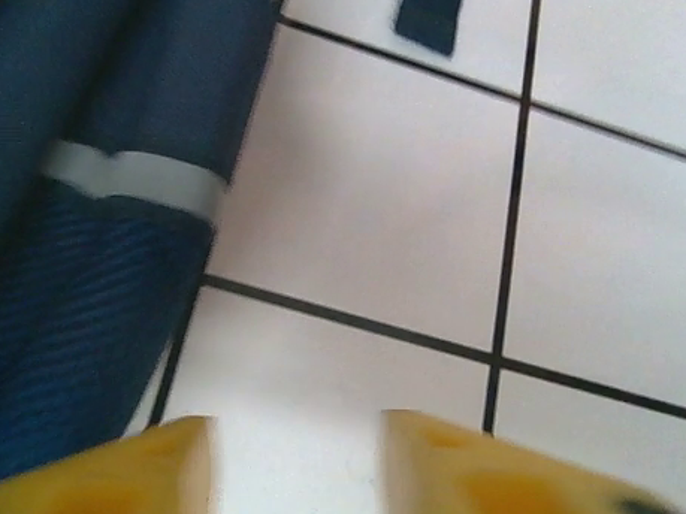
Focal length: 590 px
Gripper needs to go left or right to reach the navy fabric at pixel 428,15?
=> With respect to the fingers, the navy fabric at pixel 428,15 is located on the right.
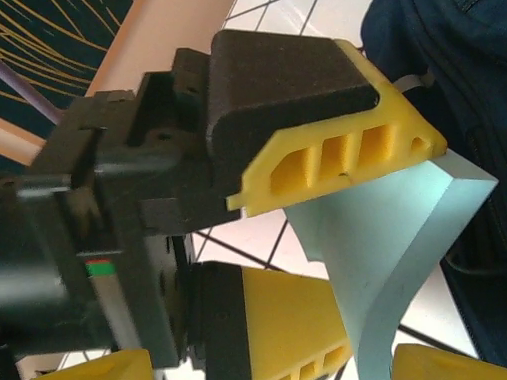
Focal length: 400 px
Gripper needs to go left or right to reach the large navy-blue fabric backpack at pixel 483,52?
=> With respect to the fingers, the large navy-blue fabric backpack at pixel 483,52 is located on the right.
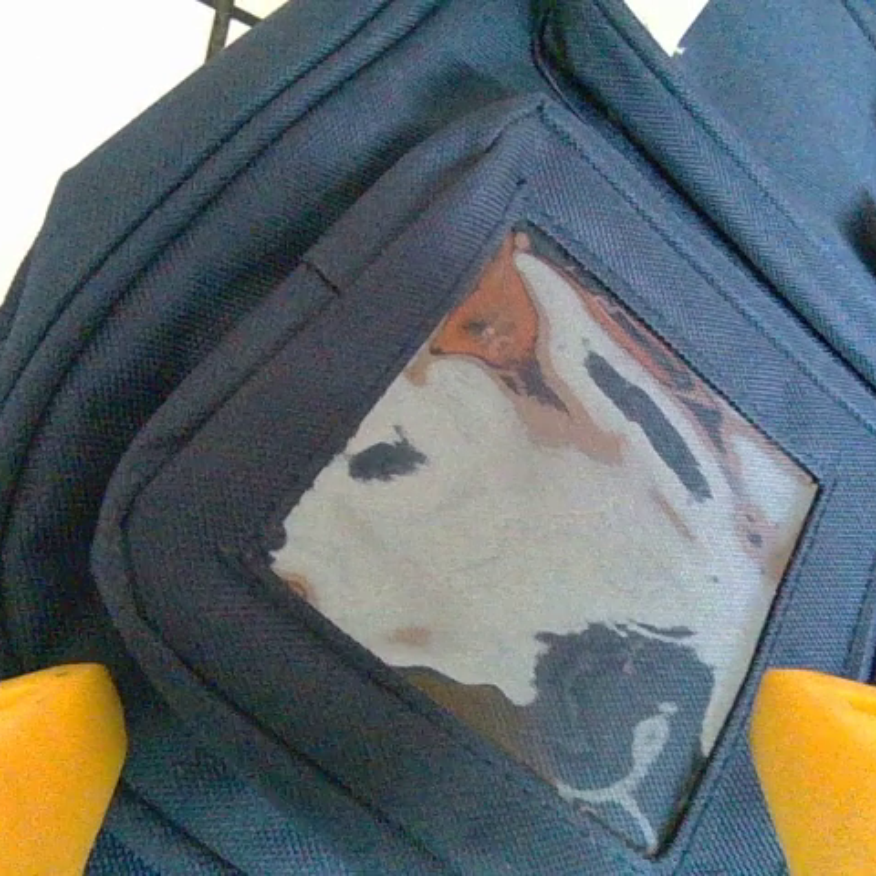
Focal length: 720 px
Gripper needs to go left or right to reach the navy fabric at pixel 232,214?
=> With respect to the fingers, the navy fabric at pixel 232,214 is located on the left.
